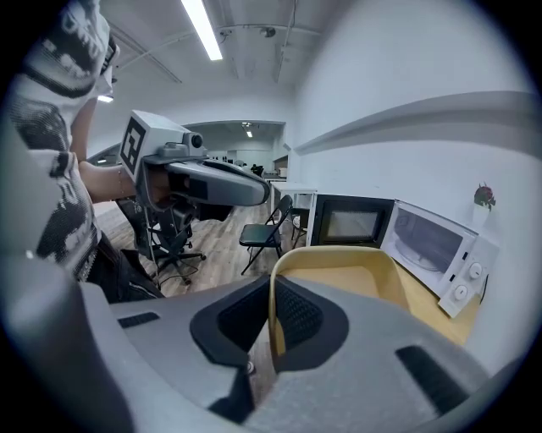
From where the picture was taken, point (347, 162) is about 1.177 m away.
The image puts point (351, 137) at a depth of 1.055 m.
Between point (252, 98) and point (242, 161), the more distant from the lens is point (242, 161).
